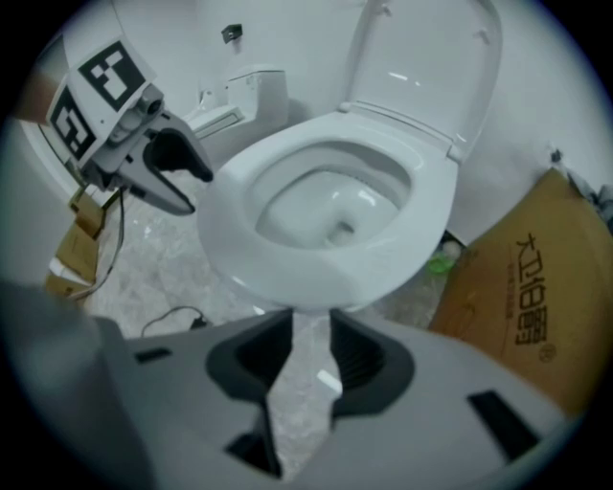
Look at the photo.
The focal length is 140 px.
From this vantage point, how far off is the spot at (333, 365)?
Estimated at 411 mm.
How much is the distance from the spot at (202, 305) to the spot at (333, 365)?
Straight line: 569 mm.
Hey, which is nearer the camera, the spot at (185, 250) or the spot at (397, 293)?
Looks like the spot at (397, 293).
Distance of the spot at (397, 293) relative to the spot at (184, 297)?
~947 mm
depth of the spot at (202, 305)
About 499 mm.
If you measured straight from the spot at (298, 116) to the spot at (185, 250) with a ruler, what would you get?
1046 mm or so.
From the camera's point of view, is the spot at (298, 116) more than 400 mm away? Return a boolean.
true
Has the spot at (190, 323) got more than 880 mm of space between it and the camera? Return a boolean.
false
